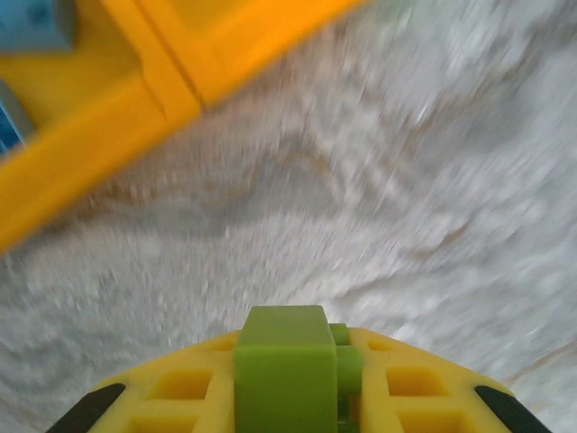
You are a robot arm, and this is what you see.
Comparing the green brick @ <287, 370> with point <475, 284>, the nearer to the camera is the green brick @ <287, 370>.
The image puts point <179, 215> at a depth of 18.4 centimeters.
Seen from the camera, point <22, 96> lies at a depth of 19.2 centimeters.
